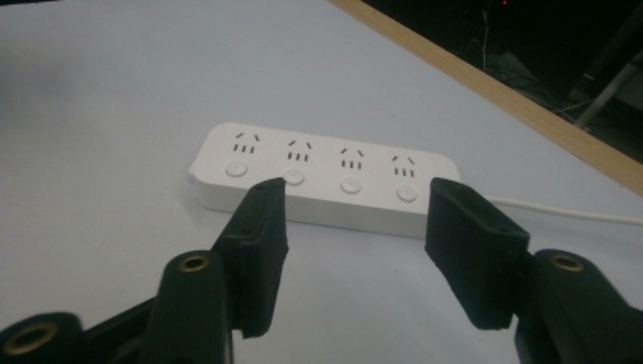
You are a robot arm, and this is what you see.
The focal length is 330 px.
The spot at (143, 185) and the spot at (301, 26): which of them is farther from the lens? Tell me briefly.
I think the spot at (301, 26).
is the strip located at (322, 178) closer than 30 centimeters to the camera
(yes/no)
yes
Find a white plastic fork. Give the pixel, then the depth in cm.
I can't answer that: there isn't a white plastic fork in the photo.
